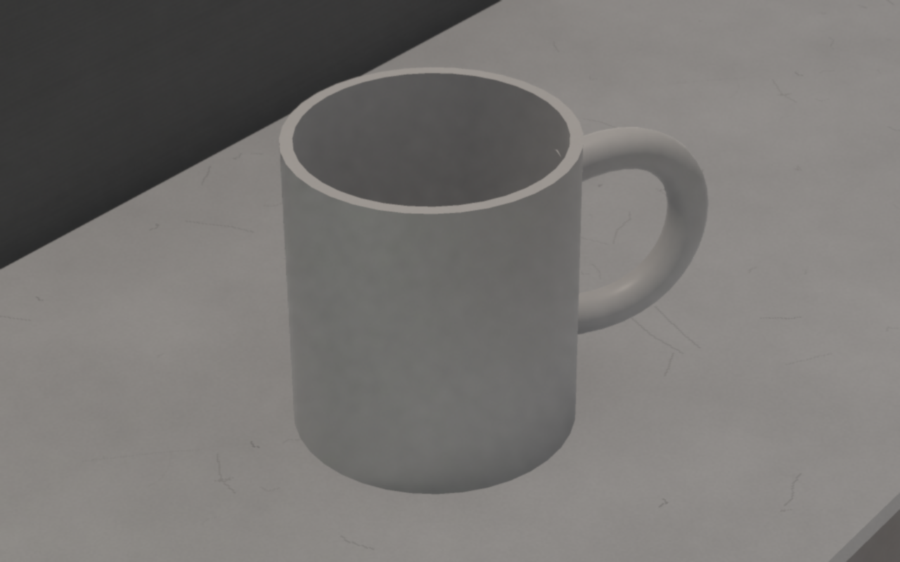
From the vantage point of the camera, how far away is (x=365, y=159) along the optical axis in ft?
1.77

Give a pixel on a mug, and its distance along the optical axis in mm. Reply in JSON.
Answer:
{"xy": [458, 291], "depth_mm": 487}

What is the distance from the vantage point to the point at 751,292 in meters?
0.59

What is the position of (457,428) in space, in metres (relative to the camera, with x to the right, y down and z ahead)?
(0.002, 0.034, 0.507)

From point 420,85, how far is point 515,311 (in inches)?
2.70

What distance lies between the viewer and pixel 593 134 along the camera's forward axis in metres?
0.52

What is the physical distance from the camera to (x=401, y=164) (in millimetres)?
544

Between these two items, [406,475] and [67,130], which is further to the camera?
[67,130]

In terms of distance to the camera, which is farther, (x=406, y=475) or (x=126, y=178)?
(x=126, y=178)

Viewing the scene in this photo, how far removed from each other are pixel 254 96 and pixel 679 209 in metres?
0.17

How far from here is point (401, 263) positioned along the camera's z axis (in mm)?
484

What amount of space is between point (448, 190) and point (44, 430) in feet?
0.37

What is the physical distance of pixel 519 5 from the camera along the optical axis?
73.7 centimetres

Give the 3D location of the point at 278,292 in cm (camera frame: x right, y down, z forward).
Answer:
(-4.5, 0.3, 59.0)

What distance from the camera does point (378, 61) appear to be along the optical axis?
27.55 inches

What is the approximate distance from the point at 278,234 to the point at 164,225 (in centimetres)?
3.2

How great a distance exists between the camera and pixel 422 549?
500mm
